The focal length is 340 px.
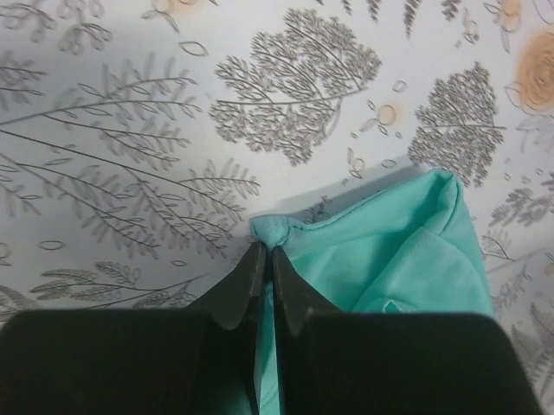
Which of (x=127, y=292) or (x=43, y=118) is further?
(x=127, y=292)

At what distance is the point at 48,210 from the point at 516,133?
8.87 inches

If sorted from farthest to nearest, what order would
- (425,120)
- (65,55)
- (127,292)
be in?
1. (425,120)
2. (127,292)
3. (65,55)

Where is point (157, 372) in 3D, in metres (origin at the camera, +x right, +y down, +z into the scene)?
(-0.010, 0.014, 0.029)

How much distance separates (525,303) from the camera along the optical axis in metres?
0.225

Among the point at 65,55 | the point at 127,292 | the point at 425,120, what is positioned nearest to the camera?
the point at 65,55

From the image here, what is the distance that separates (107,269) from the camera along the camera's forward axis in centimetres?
13.4

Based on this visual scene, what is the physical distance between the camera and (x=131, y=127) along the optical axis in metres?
0.123

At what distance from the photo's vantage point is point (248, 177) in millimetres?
142

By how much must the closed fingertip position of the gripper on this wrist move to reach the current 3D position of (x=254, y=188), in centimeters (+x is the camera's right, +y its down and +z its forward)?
(-0.5, -2.7, -0.5)

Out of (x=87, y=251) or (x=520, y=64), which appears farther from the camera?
(x=520, y=64)

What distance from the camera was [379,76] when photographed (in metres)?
0.147

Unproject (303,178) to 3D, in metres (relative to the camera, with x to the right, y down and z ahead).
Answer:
(0.015, -0.014, 0.150)

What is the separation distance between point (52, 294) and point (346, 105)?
142mm

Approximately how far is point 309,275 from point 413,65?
10.5cm

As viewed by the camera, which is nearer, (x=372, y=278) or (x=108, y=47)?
(x=108, y=47)

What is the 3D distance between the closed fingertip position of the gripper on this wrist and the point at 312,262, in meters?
0.021

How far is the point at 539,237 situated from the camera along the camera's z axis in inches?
8.30

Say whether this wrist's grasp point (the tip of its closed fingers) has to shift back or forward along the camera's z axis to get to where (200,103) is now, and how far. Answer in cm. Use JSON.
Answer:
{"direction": "back", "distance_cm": 2.1}

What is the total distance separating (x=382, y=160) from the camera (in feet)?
0.523

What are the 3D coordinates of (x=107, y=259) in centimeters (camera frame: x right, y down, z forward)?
(-6.4, 1.9, 13.4)

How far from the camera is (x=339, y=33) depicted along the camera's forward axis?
0.449ft

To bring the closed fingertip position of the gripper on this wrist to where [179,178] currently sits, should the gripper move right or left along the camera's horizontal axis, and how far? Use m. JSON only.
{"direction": "left", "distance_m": 0.034}

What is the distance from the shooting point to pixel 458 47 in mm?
155

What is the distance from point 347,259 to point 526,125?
12.6 cm

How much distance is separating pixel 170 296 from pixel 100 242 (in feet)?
0.121

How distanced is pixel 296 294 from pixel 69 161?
3.67 inches
